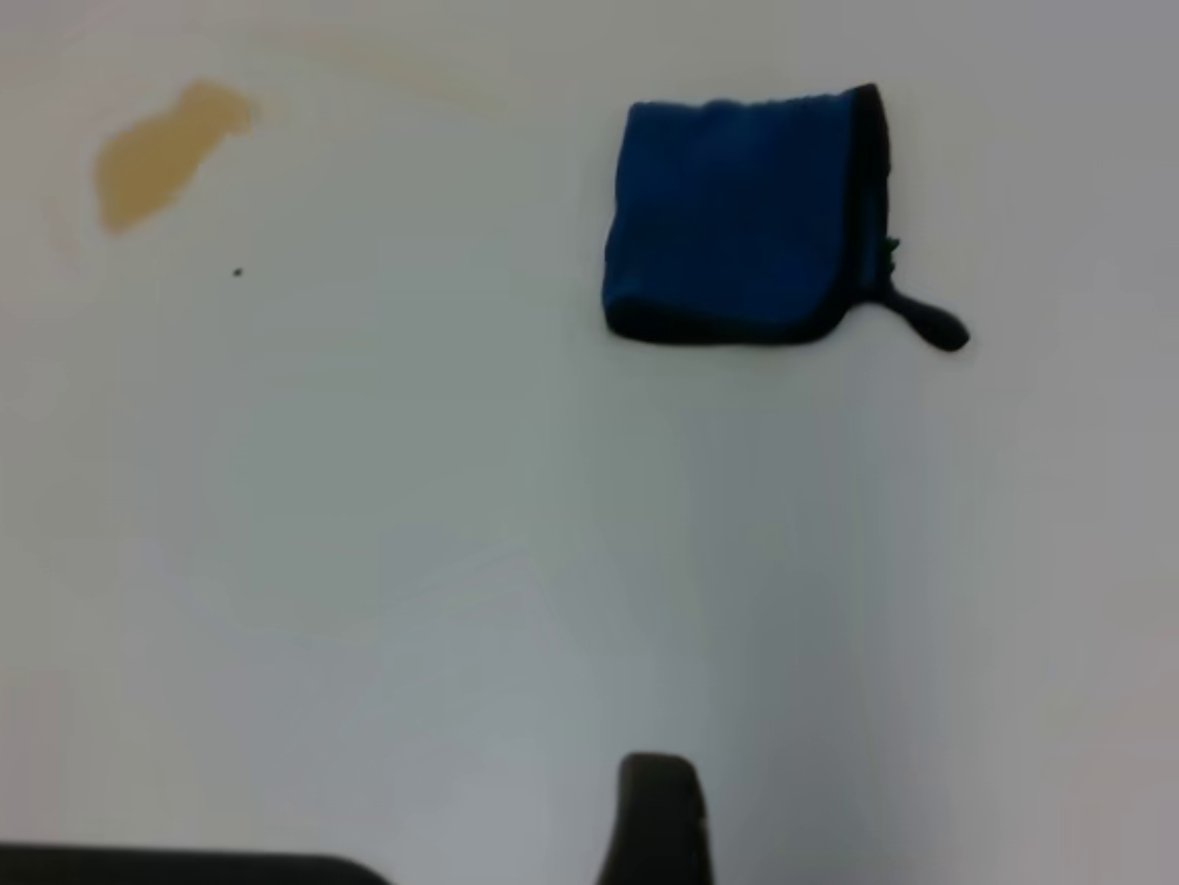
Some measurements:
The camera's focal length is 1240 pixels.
Please tell me how long the stain is. Use cm.
Approx. 8.4cm.

What's the range from the camera to the rag in cm?
Approx. 54.1cm.

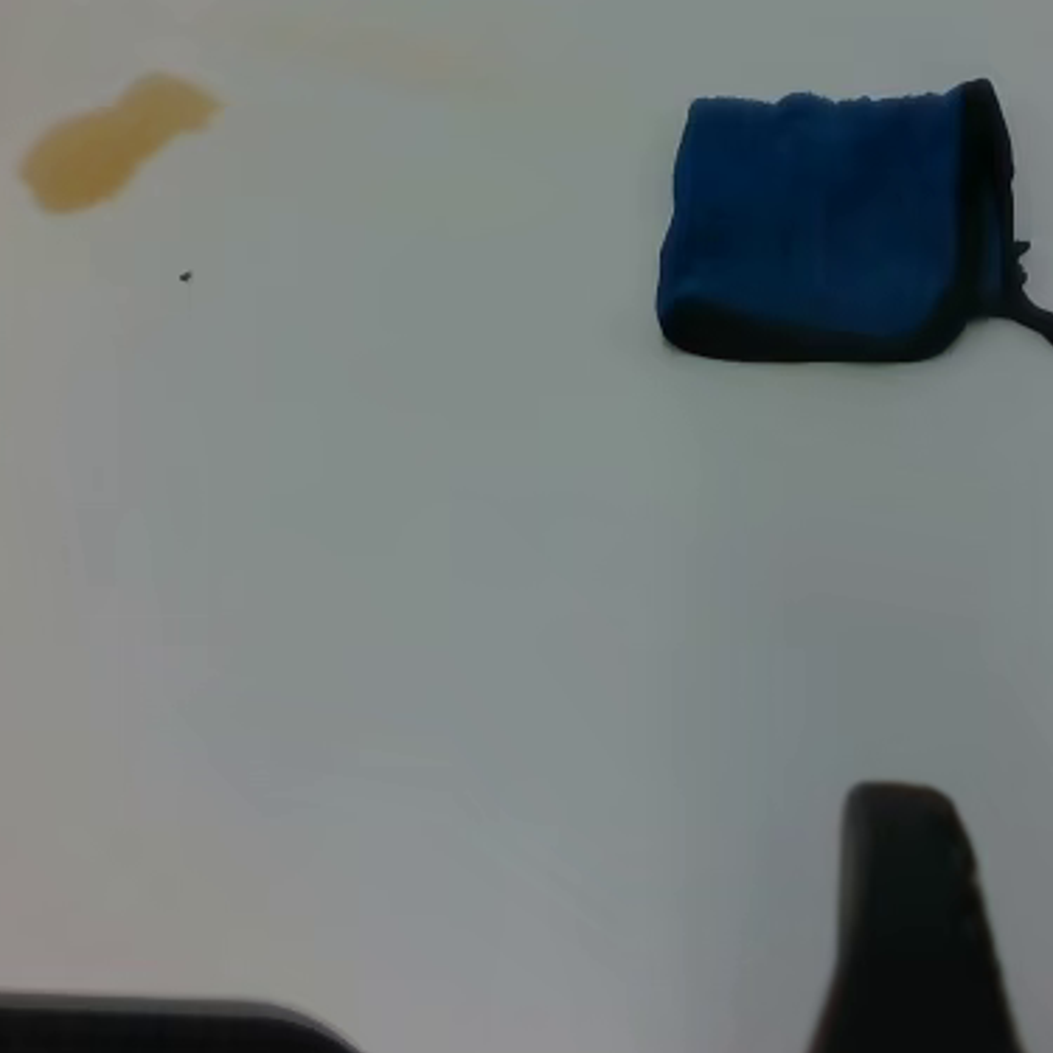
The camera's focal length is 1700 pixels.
What's the range from the camera to the rag in cm?
Approx. 58.6cm.

